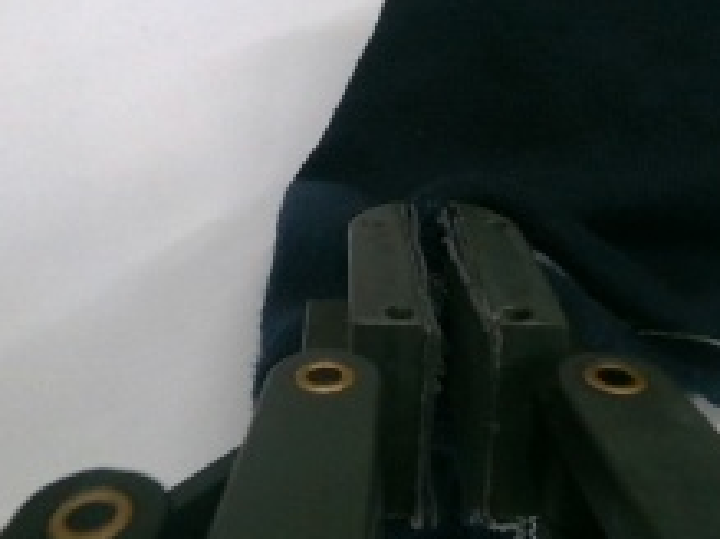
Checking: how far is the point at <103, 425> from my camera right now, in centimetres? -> 18.4 centimetres.
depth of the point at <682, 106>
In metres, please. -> 0.196 metres.
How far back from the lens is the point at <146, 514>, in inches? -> 2.4 inches.
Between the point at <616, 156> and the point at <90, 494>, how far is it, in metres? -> 0.165 metres.
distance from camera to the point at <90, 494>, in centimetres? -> 6.2 centimetres.
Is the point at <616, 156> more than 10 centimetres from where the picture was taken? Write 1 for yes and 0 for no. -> 1
